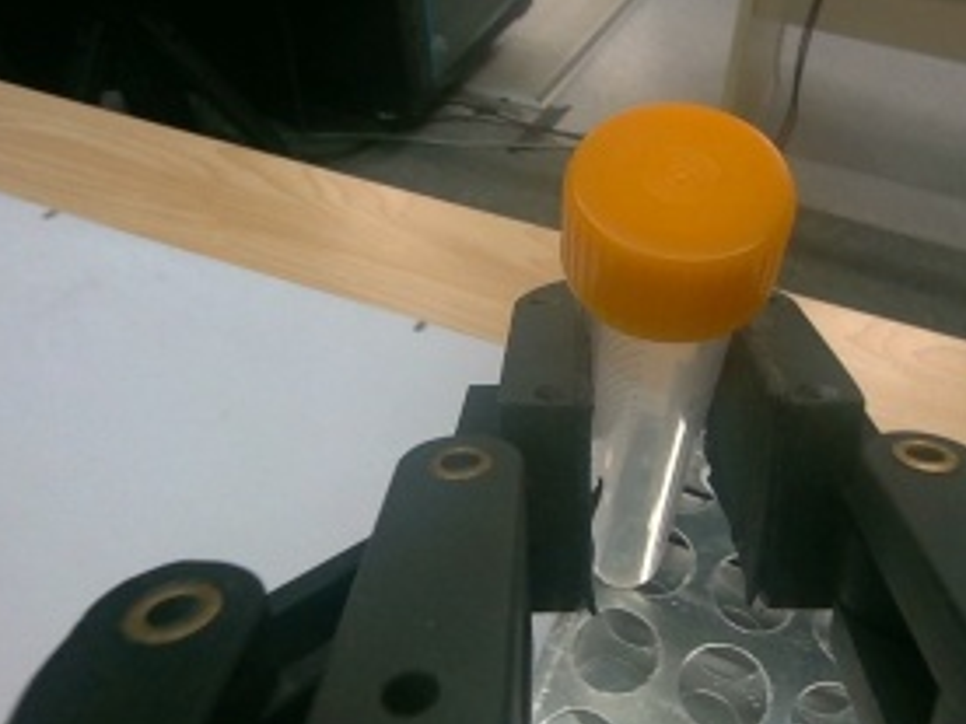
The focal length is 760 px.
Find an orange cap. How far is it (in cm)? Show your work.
Position in the image: (680, 190)
Opposite edges: (677, 106), (677, 341)
Apparent span = 341 − 106 = 235 px
True span ≈ 2.0 cm
Depth = focal length × true span ÷ apparent span = 760 × 2.0 ÷ 235 = 6.5 cm
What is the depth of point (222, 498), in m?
0.265
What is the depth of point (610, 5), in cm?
215.8
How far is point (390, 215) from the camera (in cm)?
40.6
